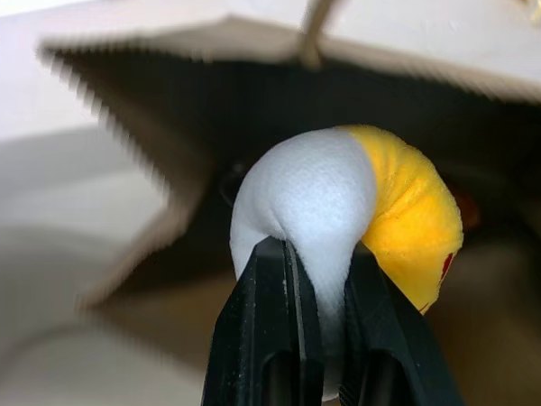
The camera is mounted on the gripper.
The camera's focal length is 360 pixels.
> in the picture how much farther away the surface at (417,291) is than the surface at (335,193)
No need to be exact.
3 cm
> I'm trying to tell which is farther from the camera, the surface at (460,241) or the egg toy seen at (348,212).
the surface at (460,241)
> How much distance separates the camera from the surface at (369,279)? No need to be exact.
7 cm
